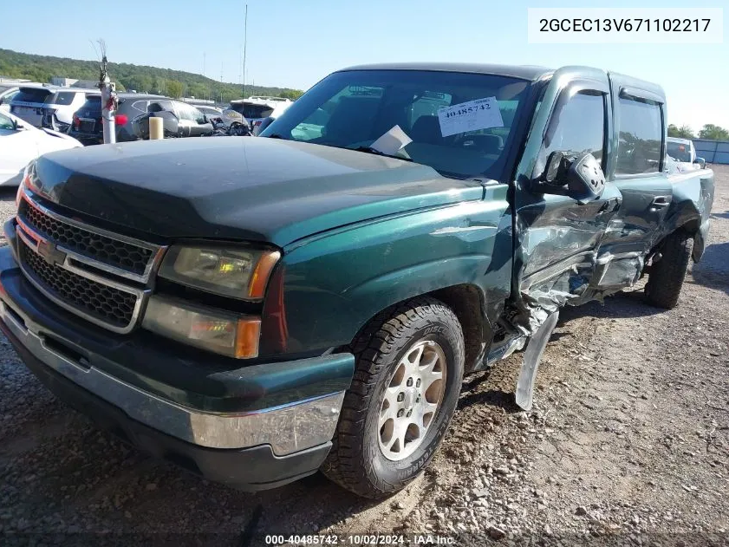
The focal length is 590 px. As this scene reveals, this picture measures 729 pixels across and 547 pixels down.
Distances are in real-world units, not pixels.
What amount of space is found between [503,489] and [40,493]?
6.36 ft

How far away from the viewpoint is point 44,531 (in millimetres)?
2139

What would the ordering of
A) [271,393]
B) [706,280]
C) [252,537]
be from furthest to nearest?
[706,280] > [252,537] > [271,393]

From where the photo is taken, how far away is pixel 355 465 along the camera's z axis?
2.19m

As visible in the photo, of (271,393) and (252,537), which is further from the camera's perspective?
(252,537)

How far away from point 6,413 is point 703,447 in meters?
3.61

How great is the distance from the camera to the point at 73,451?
8.52 feet

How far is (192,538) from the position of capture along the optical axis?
2.17 metres

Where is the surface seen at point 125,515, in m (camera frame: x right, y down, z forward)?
(-0.92, 0.93, 2.26)

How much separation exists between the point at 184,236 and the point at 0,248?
4.70 feet

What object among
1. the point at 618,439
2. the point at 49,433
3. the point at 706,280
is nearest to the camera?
the point at 49,433

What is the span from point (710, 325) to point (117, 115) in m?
12.4

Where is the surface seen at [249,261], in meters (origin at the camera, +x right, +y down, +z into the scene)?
(-0.36, -0.04, 1.83)

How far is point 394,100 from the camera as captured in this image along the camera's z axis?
3299 mm

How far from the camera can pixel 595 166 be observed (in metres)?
2.79

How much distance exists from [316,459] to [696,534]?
1706mm

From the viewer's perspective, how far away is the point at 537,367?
147 inches

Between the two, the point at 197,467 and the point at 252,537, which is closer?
the point at 197,467

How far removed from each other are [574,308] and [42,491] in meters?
4.57

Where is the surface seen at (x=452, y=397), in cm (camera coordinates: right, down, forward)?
(40, 56, 268)

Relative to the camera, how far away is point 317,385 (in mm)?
1936

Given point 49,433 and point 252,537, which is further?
point 49,433

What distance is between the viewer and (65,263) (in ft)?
7.09
